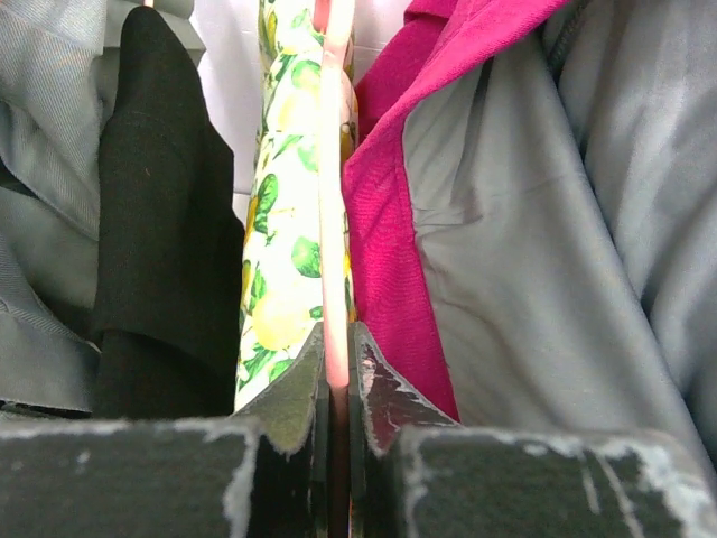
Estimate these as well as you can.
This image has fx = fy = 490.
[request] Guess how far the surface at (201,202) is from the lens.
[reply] 250 millimeters
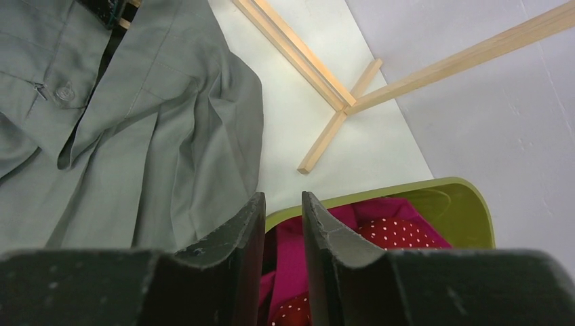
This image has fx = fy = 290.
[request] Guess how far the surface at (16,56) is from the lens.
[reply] 279 millimeters
